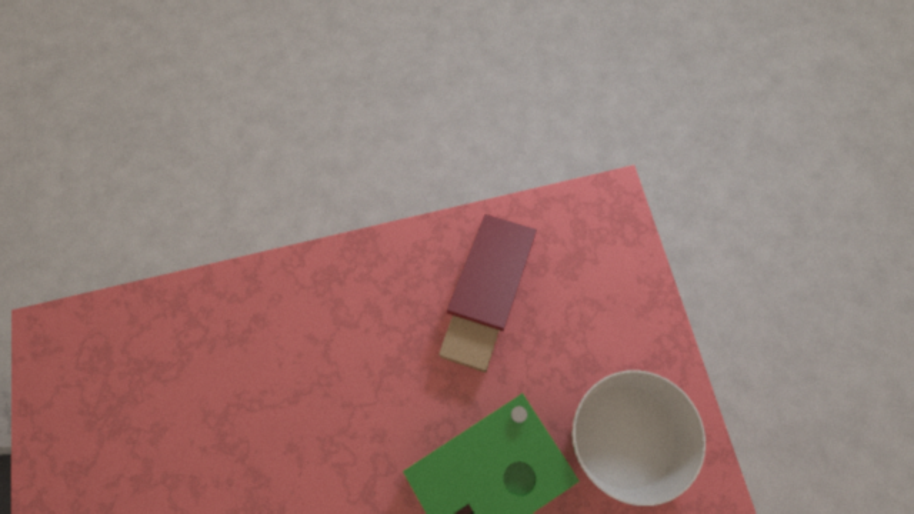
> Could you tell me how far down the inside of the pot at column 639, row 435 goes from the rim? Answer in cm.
Approximately 9 centimeters.
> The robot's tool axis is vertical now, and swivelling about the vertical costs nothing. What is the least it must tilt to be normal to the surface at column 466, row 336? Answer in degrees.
Approximately 0°.
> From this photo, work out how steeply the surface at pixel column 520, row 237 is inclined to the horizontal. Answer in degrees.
Approximately 17°.
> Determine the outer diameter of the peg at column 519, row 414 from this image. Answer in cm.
Approximately 2 centimeters.
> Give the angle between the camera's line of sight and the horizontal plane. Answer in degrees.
Approximately 73°.
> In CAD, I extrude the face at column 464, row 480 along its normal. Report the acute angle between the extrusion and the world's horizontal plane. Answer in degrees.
Approximately 90°.
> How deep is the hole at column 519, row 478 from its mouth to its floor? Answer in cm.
Approximately 2 centimeters.
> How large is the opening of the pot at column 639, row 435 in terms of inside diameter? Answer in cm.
Approximately 16 centimeters.
